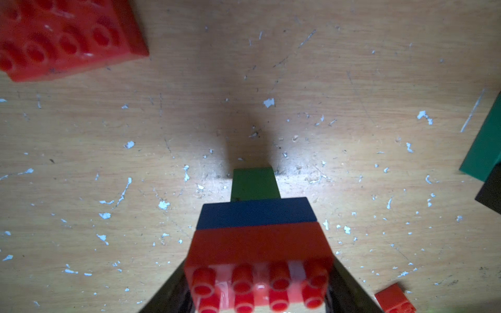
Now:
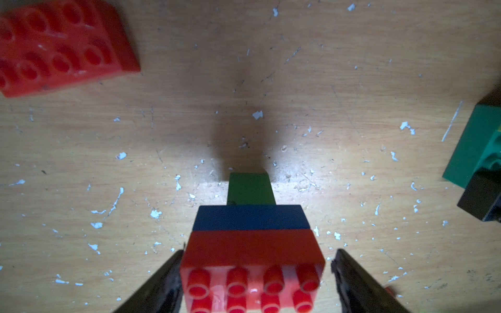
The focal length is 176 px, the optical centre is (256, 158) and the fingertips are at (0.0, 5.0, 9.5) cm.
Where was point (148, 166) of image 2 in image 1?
[157, 156]
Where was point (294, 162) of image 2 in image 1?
[305, 153]
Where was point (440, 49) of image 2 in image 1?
[464, 31]
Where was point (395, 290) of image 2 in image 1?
[404, 286]
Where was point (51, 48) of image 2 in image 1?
[57, 29]
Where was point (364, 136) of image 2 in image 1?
[379, 126]
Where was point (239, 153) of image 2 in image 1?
[249, 143]
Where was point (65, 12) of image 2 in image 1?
out of view
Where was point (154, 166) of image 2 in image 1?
[162, 156]
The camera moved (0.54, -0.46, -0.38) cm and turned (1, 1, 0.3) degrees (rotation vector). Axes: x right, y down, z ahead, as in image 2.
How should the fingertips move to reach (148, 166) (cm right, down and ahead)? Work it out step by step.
In image 1: (157, 156)
Lens distortion: small
Without the rotation = (157, 156) rotated by (-1, -1, -0.3) degrees = (153, 160)
Disparity in y = 160 - 166 = -6 px, too small to triangulate
Estimated depth ≈ 13.0 cm
Right of the camera = (x - centre x) * depth / focal length = (148 - 256) * 13.0 / 176 = -8.0 cm
Down from the camera = (y - centre y) * depth / focal length = (166 - 158) * 13.0 / 176 = 0.6 cm
Offset = (right, down, depth) - fingertips = (-8.0, 0.6, 13.0) - (0.0, 5.0, 9.5) = (-8.0, -4.4, 3.5) cm
Between the fingers? no
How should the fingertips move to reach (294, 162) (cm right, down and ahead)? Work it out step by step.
In image 1: (305, 153)
Lens distortion: small
Without the rotation = (305, 153) rotated by (-1, -1, -0.3) degrees = (302, 156)
Disparity in x = 302 - 294 = 8 px, too small to triangulate
Estimated depth ≈ 14.2 cm
Right of the camera = (x - centre x) * depth / focal length = (294 - 256) * 14.2 / 176 = 3.1 cm
Down from the camera = (y - centre y) * depth / focal length = (162 - 158) * 14.2 / 176 = 0.3 cm
Offset = (right, down, depth) - fingertips = (3.1, 0.3, 14.2) - (0.0, 5.0, 9.5) = (3.1, -4.7, 4.7) cm
Between the fingers? no
